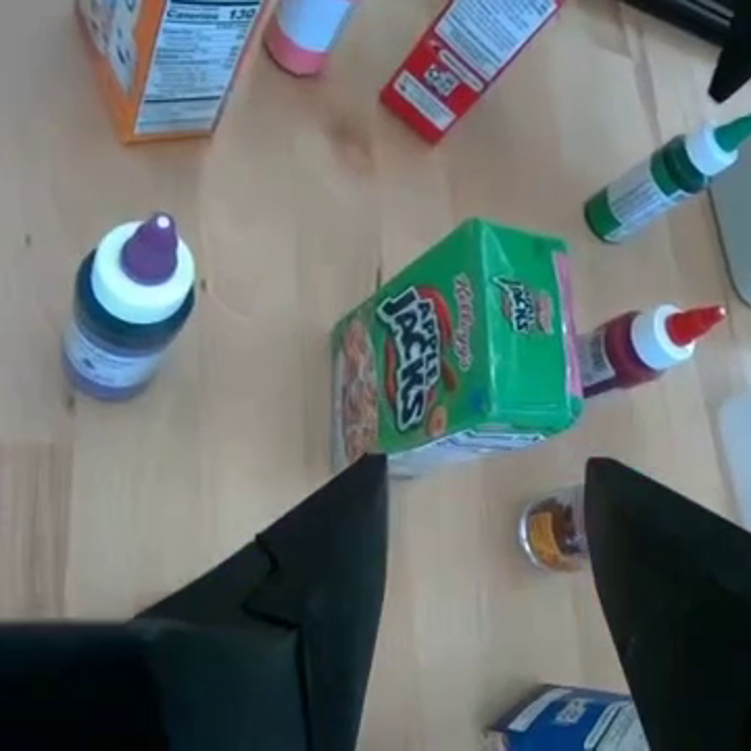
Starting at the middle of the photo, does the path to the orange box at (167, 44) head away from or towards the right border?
away from

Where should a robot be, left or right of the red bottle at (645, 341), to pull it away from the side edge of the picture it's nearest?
left

